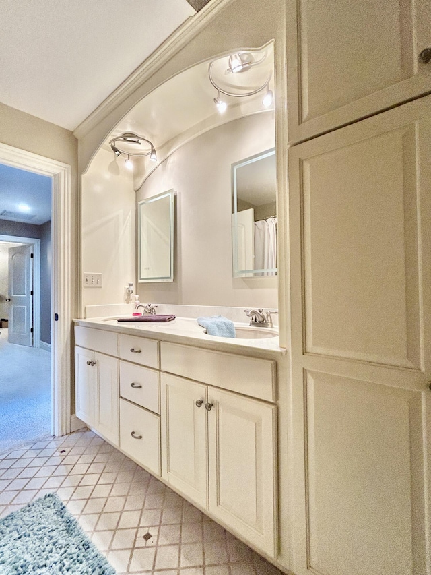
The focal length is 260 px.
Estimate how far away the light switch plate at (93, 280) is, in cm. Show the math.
Opposite edges: (82, 280), (102, 280)
True size ≈ 16.5 cm
Apparent size = 102 − 82 = 20 px
Depth = focal length × true size / apparent size = 260 × 16.5 / 20 = 214.5 cm
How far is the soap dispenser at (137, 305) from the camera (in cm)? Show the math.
Opposite edges: (137, 294), (137, 316)
True size ≈ 19.8 cm
Apparent size = 316 − 294 = 22 px
Depth = focal length × true size / apparent size = 260 × 19.8 / 22 = 234.0 cm
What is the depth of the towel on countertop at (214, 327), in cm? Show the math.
Opposite edges: (197, 324), (235, 328)
True size ≈ 22.5 cm
Apparent size = √((235 − 197)² + (328 − 324)²) = 38 px
Depth = focal length × true size / apparent size = 260 × 22.5 / 38 = 153.9 cm
